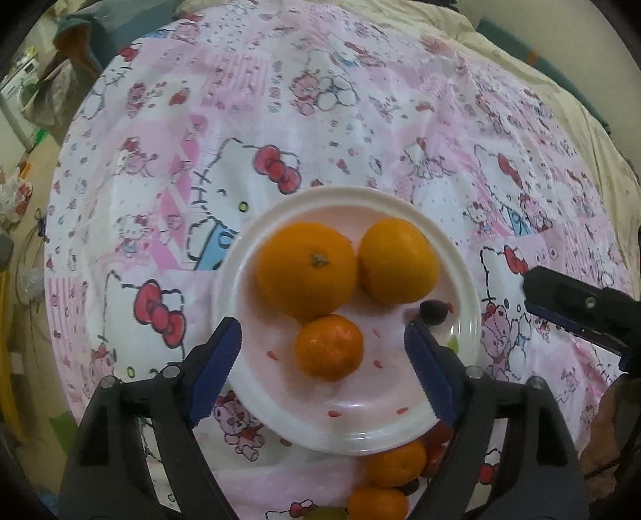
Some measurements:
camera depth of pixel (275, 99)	0.248 meters.
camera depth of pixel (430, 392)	0.073 meters.
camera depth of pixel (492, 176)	0.252 meters.
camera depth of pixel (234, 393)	0.139 meters.
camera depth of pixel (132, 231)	0.148 meters.
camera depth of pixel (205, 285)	0.160 meters.
